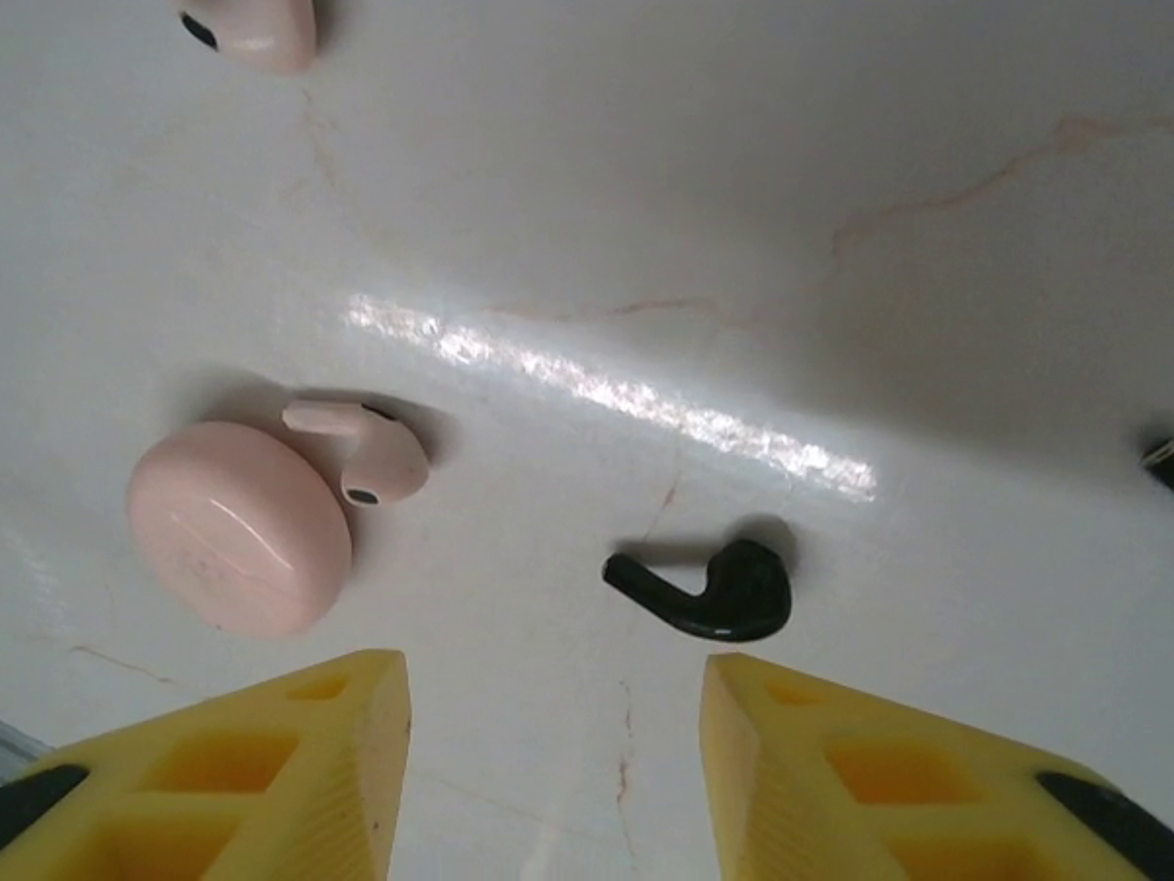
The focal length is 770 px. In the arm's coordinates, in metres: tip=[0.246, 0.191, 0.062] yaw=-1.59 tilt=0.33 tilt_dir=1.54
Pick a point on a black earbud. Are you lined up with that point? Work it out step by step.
Black earbud: at (706, 594)
Where the gripper would land: (643, 490)
Offset right in the image ≈ 0.013 m
Offset up in the image ≈ -0.015 m
Image right, in the arm's axes = (cos(yaw), sin(yaw)) = (cos(-1.59), sin(-1.59)) = (-0.019, -1.000)
Image up, in the arm's axes = (-sin(yaw), cos(yaw)) = (1.000, -0.019)
Move = offset right × image right + offset up × image up = 0.013 × (-0.019, -1.000) + (-0.015) × (1.000, -0.019) = (-0.015, -0.013) m
Target = tip + move = (0.246, 0.191) + (-0.015, -0.013) = (0.231, 0.178) m
Distance to move = √((-0.015)² + (-0.013)²) = 0.01985 m
Lined up (within 0.02 m)? 0.01985 < 0.02, so yes
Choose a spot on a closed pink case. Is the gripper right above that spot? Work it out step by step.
Closed pink case: at (239, 526)
Where the gripper would land: (643, 490)
Offset right in the image ≈ -0.074 m
Offset up in the image ≈ -0.012 m
Image right, in the arm's axes = (cos(yaw), sin(yaw)) = (cos(-1.59), sin(-1.59)) = (-0.019, -1.000)
Image up, in the arm's axes = (-sin(yaw), cos(yaw)) = (1.000, -0.019)
Move = offset right × image right + offset up × image up = -0.074 × (-0.019, -1.000) + (-0.012) × (1.000, -0.019) = (-0.011, 0.074) m
Target = tip + move = (0.246, 0.191) + (-0.011, 0.074) = (0.235, 0.265) m
Distance to move = √((-0.011)² + 0.074²) = 0.075 m
Lined up (within 0.02 m)? 0.075 ≥ 0.02, so no
